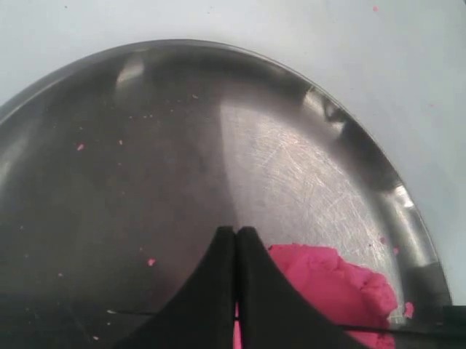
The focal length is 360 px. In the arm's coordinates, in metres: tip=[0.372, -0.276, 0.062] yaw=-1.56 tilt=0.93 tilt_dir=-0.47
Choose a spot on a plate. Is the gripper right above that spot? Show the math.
Plate: pixel (146, 145)
Going straight down, the gripper lands at: (192, 266)
Offset right in the picture: about -0.026 m
Offset up in the picture: about 0.046 m
Picture right, in the arm's axes = (cos(yaw), sin(yaw)) = (cos(-1.56), sin(-1.56)) = (0.011, -1.000)
Picture up, in the arm's axes = (-sin(yaw), cos(yaw)) = (1.000, 0.011)
Move = offset right * picture right + offset up * picture up = -0.026 * (0.011, -1.000) + 0.046 * (1.000, 0.011) = (0.046, 0.027) m
Goal = tip + move = (0.372, -0.276) + (0.046, 0.027) = (0.418, -0.249) m
Distance to move = sqrt(0.046^2 + 0.027^2) = 0.053 m
Lined up (within 0.02 m)? 0.053 >= 0.02, so no
